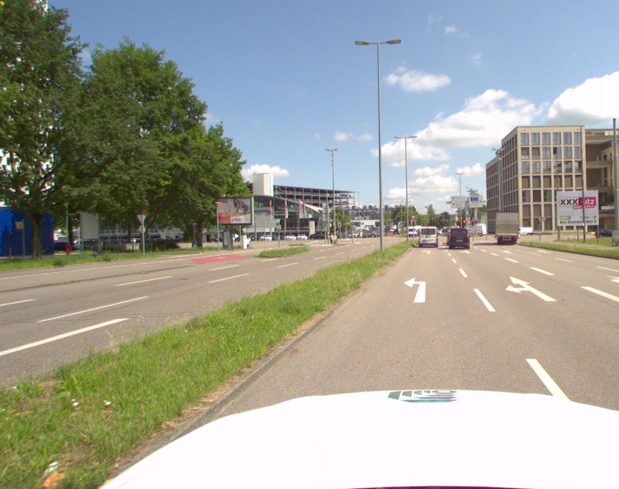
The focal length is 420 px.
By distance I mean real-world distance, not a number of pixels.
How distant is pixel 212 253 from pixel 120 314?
32.6 meters

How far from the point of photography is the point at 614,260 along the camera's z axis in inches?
671

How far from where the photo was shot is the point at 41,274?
23.8m

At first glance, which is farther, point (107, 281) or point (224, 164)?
point (224, 164)

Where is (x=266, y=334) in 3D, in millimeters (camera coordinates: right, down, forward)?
(-461, 1122, 5669)

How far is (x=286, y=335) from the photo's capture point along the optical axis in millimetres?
5908

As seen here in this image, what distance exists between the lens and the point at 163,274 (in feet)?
74.5

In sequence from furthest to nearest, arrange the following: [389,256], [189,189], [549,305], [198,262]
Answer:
1. [189,189]
2. [198,262]
3. [389,256]
4. [549,305]

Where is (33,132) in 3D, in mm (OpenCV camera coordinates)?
(-14781, -6298, 28276)

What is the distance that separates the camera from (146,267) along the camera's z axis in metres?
27.2

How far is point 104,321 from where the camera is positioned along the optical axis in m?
8.96

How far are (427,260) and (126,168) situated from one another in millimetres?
22197

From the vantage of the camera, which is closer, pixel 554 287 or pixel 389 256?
pixel 554 287

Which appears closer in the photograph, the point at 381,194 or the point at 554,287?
the point at 554,287

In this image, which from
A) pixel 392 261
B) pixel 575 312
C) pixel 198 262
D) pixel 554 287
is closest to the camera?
pixel 575 312

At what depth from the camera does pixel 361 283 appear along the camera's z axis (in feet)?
38.0

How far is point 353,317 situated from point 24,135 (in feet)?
90.2

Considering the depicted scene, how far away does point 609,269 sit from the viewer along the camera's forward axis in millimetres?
13497

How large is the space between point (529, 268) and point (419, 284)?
19.8 feet

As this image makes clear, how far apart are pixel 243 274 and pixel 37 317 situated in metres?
8.29

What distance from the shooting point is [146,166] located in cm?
3317

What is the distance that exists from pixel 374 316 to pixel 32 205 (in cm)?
3062

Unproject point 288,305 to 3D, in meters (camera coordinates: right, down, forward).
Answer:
(-0.27, 1.04, 7.74)
